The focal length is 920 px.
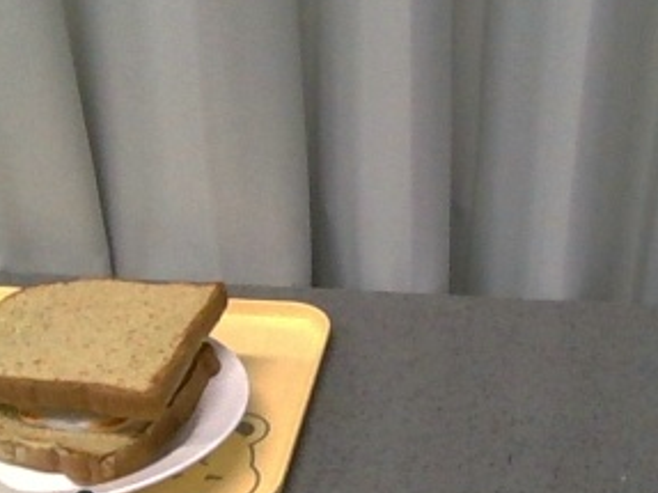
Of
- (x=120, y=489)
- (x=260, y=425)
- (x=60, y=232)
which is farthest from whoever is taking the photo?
(x=60, y=232)

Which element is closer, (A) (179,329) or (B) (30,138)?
(A) (179,329)

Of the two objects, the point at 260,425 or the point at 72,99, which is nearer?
the point at 260,425

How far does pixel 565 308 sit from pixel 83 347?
1.215ft

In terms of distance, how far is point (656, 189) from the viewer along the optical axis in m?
0.684

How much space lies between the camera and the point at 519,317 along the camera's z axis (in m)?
0.690

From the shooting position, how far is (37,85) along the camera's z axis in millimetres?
681

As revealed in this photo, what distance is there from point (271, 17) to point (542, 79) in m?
0.193

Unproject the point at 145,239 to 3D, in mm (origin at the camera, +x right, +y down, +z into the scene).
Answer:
(-146, -4, 744)

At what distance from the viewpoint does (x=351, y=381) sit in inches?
24.39

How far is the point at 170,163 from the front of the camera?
702 mm

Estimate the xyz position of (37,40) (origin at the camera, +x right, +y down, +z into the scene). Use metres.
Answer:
(-0.204, -0.144, 0.665)

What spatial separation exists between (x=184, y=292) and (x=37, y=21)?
233 millimetres

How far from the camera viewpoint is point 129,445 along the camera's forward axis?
1.595 ft

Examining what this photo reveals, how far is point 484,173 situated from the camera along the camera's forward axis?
2.278 ft

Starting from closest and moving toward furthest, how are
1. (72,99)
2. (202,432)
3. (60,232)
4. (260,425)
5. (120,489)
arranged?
(120,489) → (202,432) → (260,425) → (72,99) → (60,232)

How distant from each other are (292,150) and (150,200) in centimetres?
12.3

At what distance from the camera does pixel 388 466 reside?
534 mm

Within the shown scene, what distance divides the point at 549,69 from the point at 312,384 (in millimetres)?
273

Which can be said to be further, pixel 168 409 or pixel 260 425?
pixel 260 425

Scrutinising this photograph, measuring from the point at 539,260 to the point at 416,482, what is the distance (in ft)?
0.812

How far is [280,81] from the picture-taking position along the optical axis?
0.663 meters

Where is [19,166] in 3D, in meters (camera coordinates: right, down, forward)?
(-0.234, -0.060, 0.713)
